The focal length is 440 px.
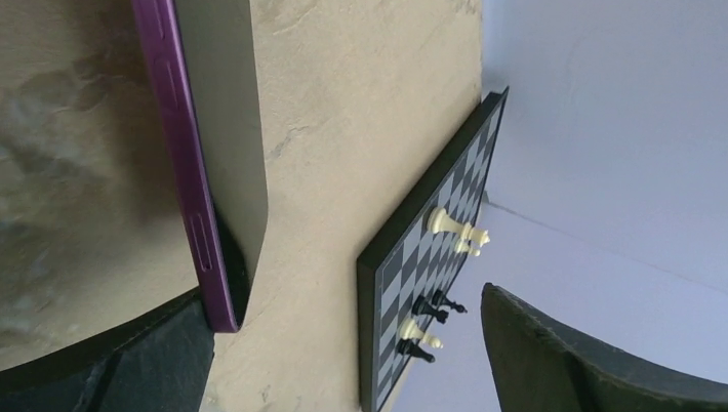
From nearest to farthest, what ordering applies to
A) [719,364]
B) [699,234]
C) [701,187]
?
1. [701,187]
2. [699,234]
3. [719,364]

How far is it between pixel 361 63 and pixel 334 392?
1.041ft

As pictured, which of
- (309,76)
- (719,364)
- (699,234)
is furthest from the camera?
(719,364)

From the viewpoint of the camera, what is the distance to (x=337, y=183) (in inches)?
10.53

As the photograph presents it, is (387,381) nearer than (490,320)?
No

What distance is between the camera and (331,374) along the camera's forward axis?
1.291ft

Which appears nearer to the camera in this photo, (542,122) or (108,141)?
(108,141)

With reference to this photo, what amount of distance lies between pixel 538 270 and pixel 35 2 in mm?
836

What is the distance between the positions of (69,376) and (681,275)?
0.89 m

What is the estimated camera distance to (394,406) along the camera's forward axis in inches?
30.61

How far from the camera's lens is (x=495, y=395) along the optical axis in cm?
75.1

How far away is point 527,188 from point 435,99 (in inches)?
16.82

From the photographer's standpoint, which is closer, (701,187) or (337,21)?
(337,21)

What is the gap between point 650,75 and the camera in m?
0.40

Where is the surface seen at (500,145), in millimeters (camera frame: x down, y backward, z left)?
(-90, -651, -203)

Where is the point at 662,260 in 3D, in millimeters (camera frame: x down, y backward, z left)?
(91, -715, -499)

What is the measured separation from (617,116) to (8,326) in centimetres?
52.7

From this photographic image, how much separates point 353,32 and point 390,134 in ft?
0.33

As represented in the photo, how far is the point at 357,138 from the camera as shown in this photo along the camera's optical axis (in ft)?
0.88

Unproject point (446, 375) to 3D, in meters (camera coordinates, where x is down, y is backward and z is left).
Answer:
(0.306, -0.781, -0.149)

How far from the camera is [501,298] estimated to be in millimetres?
125

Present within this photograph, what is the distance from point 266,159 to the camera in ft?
0.65

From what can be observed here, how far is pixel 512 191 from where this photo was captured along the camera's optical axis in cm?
77.3
